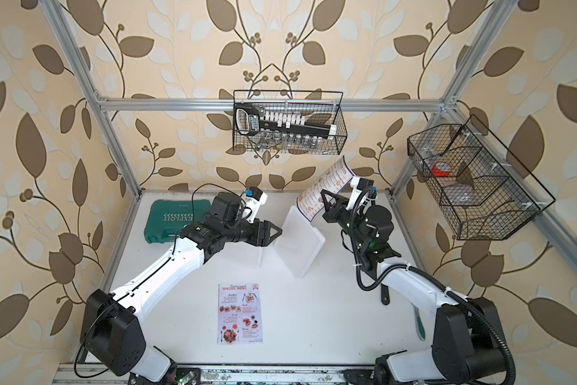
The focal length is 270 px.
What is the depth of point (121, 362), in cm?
42.9
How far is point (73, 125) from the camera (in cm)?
84.0
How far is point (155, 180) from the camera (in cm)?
121.9
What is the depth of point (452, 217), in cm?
66.1
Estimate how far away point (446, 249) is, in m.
0.949
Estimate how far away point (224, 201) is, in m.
0.590
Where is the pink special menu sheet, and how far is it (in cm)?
(239, 314), 88.1 cm
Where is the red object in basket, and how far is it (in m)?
(439, 169), 0.820 m
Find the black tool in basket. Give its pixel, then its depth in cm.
(248, 121), 86.9 cm
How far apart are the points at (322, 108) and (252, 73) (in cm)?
25.8
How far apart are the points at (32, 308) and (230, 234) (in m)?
0.533
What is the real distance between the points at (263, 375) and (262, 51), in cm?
95.0
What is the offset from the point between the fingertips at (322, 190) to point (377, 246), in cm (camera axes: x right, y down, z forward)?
10.0, 15.2, -12.9
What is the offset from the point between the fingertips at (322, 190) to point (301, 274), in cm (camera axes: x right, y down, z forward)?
-3.6, 27.5, 13.5
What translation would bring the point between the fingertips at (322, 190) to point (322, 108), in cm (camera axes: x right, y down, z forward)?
3.2, -29.3, 12.2
